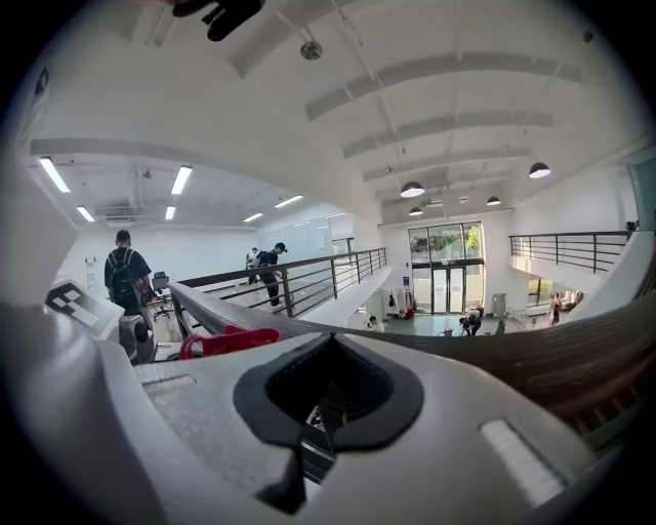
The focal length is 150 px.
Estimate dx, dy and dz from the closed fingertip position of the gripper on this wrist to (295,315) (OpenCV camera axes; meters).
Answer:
(-0.535, 0.773, 2.031)

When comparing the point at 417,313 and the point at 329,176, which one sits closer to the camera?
the point at 329,176

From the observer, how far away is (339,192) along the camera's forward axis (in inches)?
129.55

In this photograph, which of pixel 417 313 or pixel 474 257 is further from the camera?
pixel 417 313

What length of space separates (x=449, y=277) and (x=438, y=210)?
309.1 centimetres

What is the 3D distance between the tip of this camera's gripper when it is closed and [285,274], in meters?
1.946

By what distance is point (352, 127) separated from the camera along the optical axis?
2722 millimetres

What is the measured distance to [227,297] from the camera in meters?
1.299

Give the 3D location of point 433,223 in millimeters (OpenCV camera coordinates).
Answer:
(4511, -1603, 6188)

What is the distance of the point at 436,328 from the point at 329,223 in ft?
19.680

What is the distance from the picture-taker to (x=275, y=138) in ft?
5.632

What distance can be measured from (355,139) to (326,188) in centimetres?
164.8

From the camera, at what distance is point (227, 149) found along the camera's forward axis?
118.5cm

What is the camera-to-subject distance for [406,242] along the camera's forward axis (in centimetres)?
681.0

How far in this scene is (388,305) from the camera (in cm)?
719.1

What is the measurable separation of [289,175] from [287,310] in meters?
1.846

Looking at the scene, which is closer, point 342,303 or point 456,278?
point 342,303

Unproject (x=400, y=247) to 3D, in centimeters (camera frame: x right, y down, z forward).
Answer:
(317.0, -51.5, 694.2)

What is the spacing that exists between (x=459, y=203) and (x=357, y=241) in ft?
13.316

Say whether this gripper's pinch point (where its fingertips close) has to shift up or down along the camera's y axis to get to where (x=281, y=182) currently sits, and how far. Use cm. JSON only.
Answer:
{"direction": "up", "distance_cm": 108.9}

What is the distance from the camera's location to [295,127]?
2.063 m

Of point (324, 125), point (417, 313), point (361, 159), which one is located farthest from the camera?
point (417, 313)

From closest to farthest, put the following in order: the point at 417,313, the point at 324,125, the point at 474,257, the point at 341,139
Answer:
the point at 324,125
the point at 341,139
the point at 474,257
the point at 417,313

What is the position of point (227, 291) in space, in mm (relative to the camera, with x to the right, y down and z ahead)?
(-4301, 1349, 5495)

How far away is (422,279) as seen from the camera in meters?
6.708

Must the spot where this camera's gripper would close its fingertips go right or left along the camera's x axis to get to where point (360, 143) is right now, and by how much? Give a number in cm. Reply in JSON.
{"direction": "right", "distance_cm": 67.8}

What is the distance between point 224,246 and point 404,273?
26.833ft
